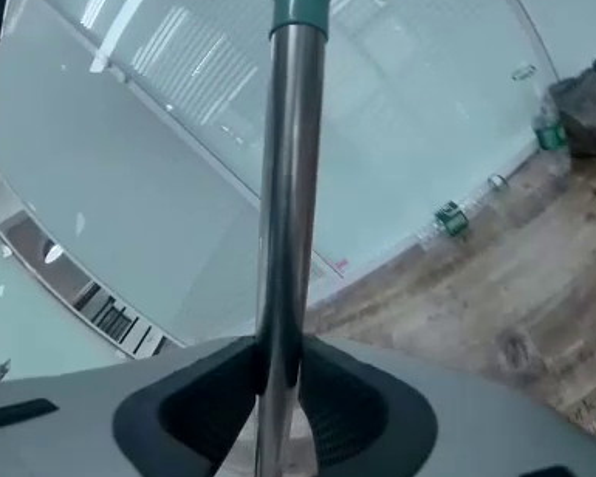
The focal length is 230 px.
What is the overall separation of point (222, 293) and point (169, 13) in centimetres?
108.9

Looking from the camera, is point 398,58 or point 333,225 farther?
point 333,225

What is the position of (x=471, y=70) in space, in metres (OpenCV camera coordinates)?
(0.521, -0.479, 0.506)

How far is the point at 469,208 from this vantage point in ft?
2.260

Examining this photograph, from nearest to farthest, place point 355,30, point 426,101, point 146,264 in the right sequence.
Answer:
point 355,30 → point 426,101 → point 146,264

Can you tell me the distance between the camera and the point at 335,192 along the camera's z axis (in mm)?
743

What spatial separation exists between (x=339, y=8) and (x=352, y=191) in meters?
0.536

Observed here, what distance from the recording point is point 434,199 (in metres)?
0.729

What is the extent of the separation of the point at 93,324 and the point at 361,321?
221.4 centimetres

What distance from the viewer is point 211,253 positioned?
0.912m

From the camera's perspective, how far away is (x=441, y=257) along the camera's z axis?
68.1 centimetres

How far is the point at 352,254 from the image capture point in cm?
86.9

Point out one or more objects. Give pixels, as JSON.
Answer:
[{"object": "pole", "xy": [285, 200]}]

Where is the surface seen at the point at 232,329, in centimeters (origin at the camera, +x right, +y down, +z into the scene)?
(-33.9, 48.6, 118.2)

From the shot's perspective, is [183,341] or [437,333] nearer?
[437,333]

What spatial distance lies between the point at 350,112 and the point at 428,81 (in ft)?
0.813

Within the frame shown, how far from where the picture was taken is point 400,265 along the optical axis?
79.8 cm

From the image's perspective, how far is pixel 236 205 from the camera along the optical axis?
31.10 inches
